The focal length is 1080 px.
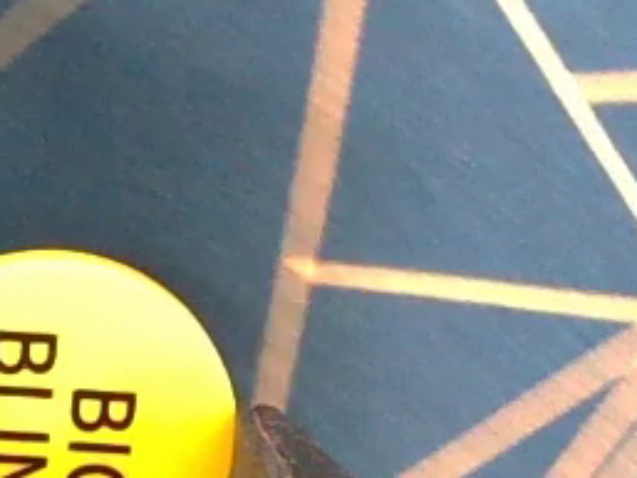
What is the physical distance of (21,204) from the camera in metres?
0.145

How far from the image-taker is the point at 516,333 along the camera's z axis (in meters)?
0.166

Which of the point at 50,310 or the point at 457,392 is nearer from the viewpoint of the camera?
the point at 50,310

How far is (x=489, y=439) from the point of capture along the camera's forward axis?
17.1 cm

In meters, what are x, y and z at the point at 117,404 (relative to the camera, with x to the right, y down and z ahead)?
(-0.026, 0.021, 0.137)

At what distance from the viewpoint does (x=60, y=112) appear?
0.143 meters

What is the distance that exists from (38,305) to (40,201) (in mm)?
20

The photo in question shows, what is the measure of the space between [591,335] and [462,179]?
32 mm

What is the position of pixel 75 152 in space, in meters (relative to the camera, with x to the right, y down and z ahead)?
(-0.033, -0.012, 0.145)

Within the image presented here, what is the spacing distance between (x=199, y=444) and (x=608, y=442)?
68 mm

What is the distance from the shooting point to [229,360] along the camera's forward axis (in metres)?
0.159

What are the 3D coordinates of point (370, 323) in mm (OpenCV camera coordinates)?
(7, 12, 161)

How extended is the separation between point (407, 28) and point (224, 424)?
58mm

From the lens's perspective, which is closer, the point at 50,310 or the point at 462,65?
the point at 50,310

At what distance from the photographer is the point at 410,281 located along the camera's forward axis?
160 mm

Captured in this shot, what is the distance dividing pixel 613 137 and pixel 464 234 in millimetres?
24

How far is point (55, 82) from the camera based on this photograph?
0.142m

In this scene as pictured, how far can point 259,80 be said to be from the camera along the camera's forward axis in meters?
0.147

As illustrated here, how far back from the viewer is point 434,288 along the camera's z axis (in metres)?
0.161

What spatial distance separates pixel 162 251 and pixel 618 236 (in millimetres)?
65
